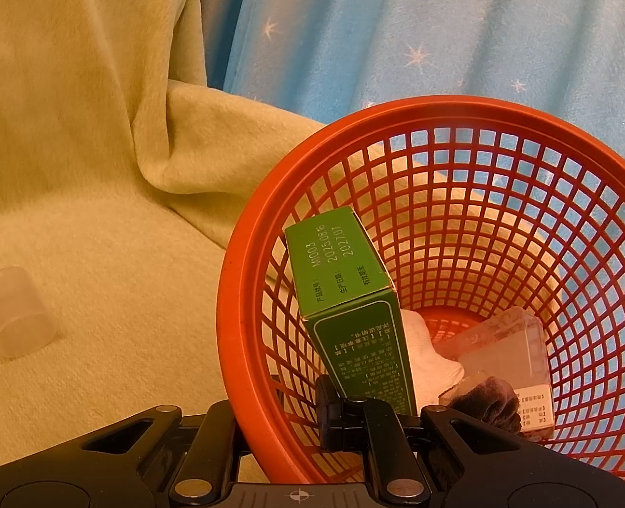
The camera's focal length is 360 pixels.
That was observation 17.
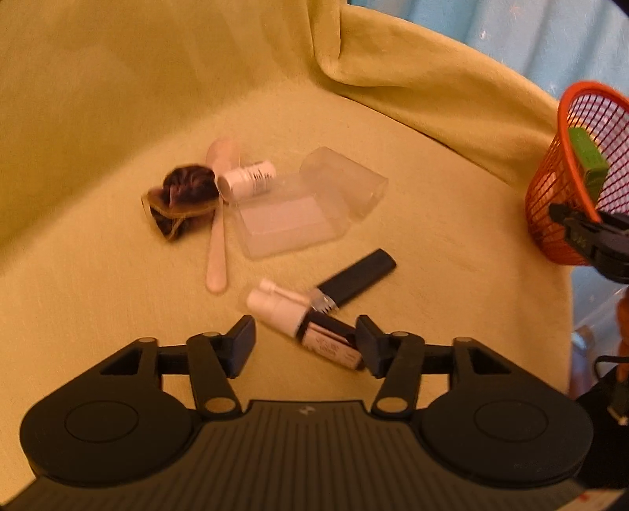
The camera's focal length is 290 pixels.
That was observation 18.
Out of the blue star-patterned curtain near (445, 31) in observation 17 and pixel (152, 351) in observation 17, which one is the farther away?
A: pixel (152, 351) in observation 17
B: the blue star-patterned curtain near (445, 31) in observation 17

B

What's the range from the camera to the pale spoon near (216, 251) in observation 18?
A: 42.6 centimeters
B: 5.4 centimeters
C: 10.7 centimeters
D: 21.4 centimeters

D

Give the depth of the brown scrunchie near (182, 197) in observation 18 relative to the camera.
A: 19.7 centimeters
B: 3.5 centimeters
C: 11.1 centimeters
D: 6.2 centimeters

A

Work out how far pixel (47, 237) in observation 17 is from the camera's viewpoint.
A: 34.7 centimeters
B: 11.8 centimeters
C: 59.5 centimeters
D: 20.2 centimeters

A

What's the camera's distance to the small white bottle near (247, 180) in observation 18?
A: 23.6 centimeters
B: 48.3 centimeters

A

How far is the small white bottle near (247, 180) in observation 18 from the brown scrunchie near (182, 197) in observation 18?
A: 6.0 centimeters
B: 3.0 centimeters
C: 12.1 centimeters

A

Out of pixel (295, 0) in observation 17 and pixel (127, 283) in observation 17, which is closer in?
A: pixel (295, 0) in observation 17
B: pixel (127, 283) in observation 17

B

